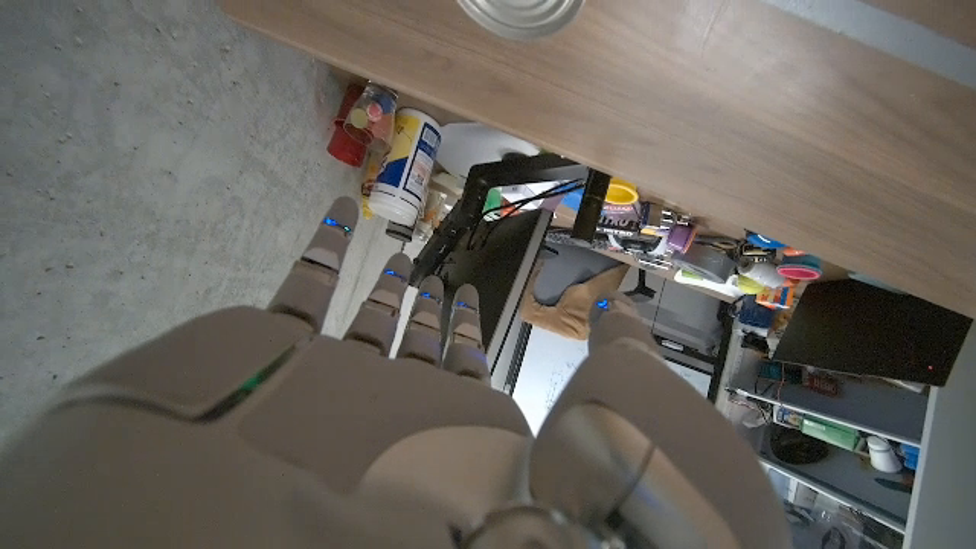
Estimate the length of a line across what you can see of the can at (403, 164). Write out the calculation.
Real span ≈ 9.5 cm
Opposite edges: (385, 159), (430, 173)
Span in the image = √((430 - 385)² + (173 - 159)²) = 47 px
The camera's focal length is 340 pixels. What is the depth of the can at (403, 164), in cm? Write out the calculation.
Distance = focal length · real span / span in the image = 340 · 9.5 / 47 = 68.7 cm
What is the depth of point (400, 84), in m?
0.41
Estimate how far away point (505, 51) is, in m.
0.31
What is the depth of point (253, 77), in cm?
48.9
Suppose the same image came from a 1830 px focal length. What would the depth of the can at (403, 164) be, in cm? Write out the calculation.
Distance = focal length · real span / span in the image = 1830 · 9.5 / 47 = 369.9 cm
